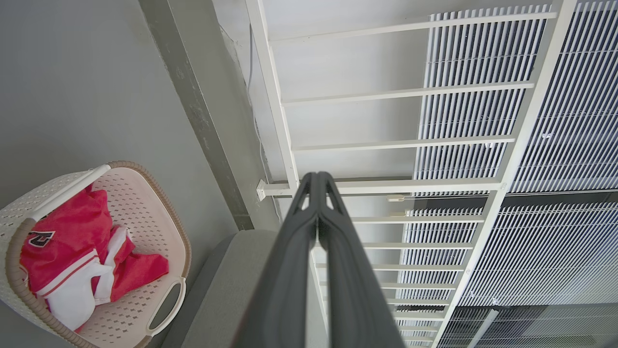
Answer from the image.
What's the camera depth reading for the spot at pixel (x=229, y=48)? 848 millimetres.
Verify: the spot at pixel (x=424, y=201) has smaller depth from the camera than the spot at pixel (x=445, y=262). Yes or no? Yes.
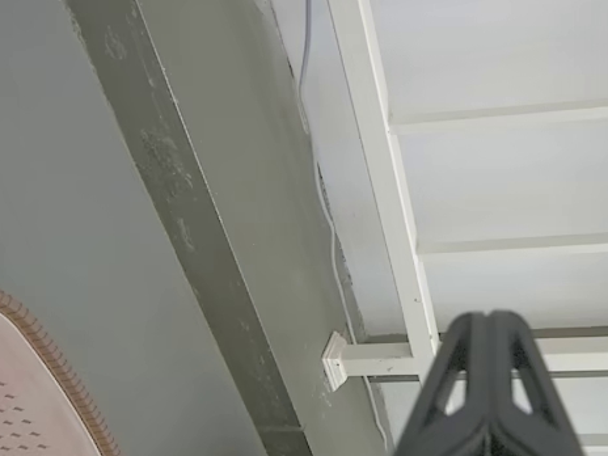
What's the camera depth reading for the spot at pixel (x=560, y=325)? 1080 millimetres.
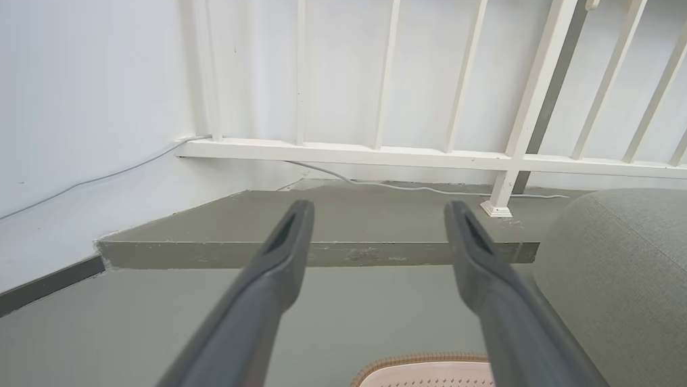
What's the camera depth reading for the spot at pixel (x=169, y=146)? 757 millimetres.
